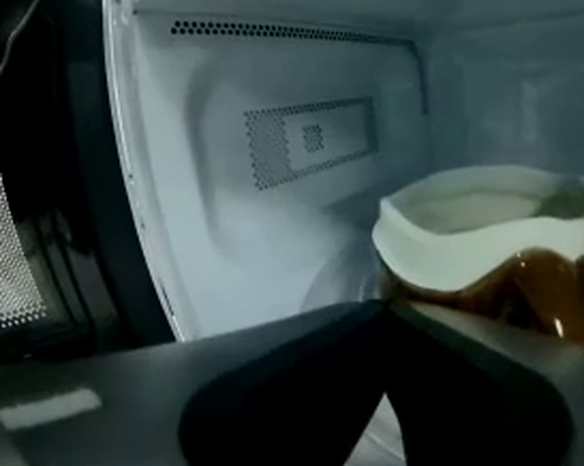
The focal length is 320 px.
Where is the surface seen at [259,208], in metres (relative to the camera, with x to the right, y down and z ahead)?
(-0.021, -0.016, 0.222)

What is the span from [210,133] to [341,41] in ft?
0.41

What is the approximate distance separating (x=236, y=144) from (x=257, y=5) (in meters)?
0.08

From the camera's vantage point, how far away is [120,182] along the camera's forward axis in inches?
6.38

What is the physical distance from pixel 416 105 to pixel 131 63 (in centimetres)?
25.3

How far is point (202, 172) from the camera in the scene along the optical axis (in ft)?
0.58

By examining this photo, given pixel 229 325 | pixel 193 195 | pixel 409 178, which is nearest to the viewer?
pixel 193 195

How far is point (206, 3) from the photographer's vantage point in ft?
0.43

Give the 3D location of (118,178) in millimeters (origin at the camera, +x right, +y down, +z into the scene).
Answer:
(-87, -23, 161)

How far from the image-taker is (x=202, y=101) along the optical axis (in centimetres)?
16.9

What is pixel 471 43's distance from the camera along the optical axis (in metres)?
0.22

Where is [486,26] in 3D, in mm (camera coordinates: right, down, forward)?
(159, -173, 201)

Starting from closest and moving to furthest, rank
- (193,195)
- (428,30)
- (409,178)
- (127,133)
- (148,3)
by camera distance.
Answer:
(148,3) < (127,133) < (193,195) < (428,30) < (409,178)

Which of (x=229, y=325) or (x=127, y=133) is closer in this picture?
(x=127, y=133)

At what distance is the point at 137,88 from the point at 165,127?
22 millimetres

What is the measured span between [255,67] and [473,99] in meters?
0.20

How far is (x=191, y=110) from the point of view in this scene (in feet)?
0.54

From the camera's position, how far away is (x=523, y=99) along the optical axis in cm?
21.0

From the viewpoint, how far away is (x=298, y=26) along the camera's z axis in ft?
0.60

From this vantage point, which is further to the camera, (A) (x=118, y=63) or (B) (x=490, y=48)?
(B) (x=490, y=48)

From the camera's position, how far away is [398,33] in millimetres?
234

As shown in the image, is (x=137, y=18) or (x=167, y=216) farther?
(x=167, y=216)

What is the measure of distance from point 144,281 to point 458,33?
30.6 cm
